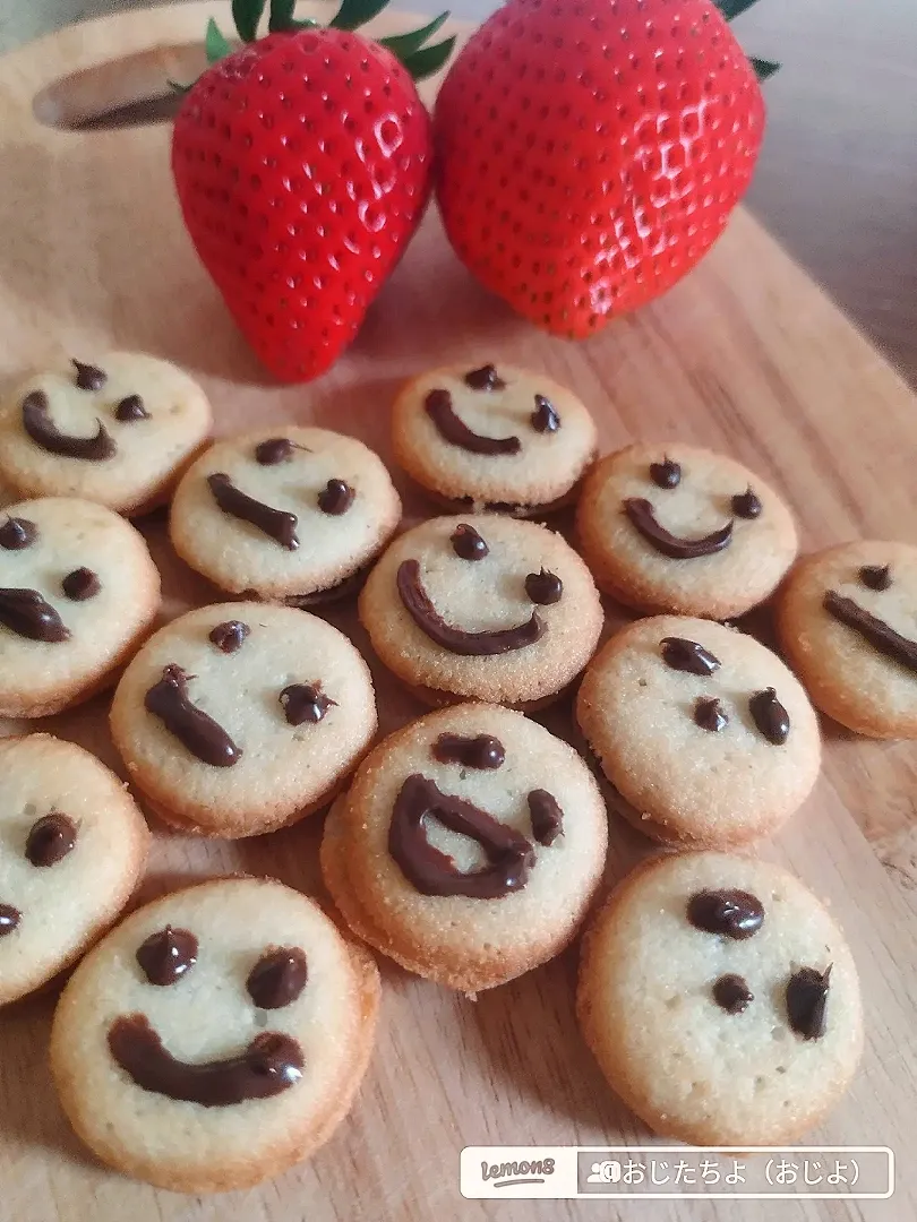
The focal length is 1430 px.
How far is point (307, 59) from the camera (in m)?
0.201
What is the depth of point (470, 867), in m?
0.177
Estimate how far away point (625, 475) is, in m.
0.210
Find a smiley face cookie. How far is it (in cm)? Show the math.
Pixel: (215, 1035)
Opposite edges: (78, 1133), (350, 943)
Size in pixels = √((350 - 78)² + (1133 - 943)²) = 332 px
Real size ≈ 3.9 cm
Distance from the camera = focal length × real size / size in pixels = 1430 × 3.9 / 332 = 16.8 cm
